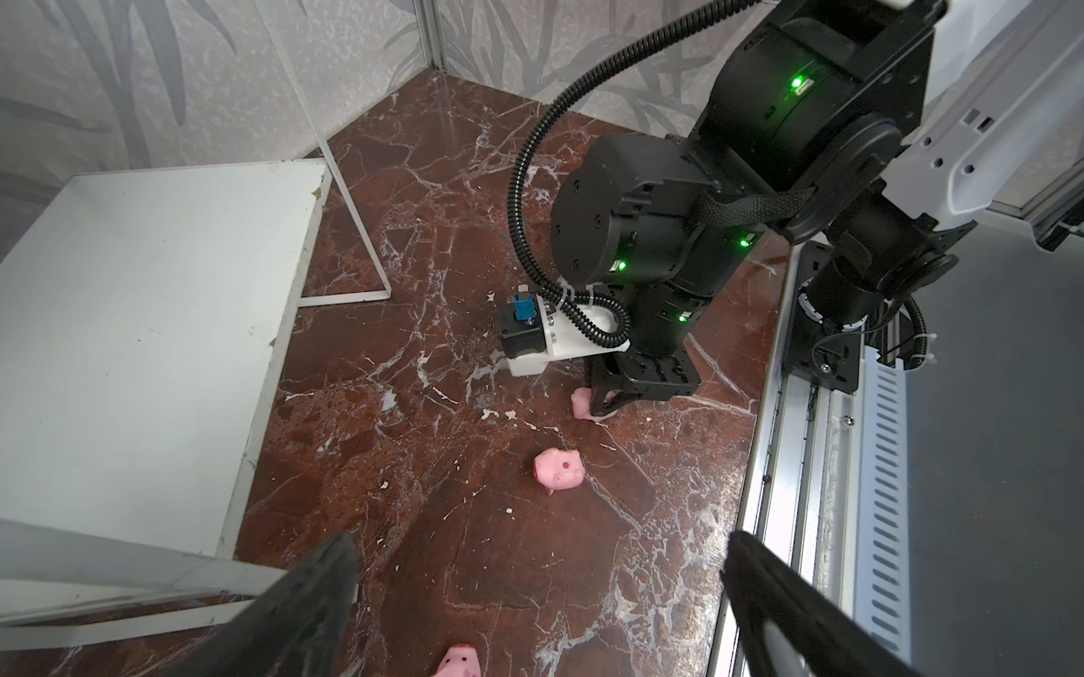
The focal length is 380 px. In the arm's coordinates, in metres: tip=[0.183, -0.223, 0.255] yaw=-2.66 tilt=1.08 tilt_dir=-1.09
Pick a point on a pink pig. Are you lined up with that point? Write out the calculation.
Pink pig: pixel (559, 466)
Going straight down, the gripper lands at: (536, 604)
Error right in the picture ≈ 0.019 m
Error up in the picture ≈ 0.090 m
Picture right, in the arm's axes = (cos(yaw), sin(yaw)) = (cos(-2.66), sin(-2.66)) = (-0.886, -0.463)
Picture up, in the arm's axes = (-sin(yaw), cos(yaw)) = (0.463, -0.886)
Move = error right × picture right + error up × picture up = 0.019 × (-0.886, -0.463) + 0.090 × (0.463, -0.886) = (0.025, -0.089) m
Target = tip + move = (0.183, -0.223) + (0.025, -0.089) = (0.208, -0.312) m
Length of the move = √(0.025² + (-0.089)²) = 0.092 m
Lined up (within 0.02 m)? 0.092 ≥ 0.02, so no
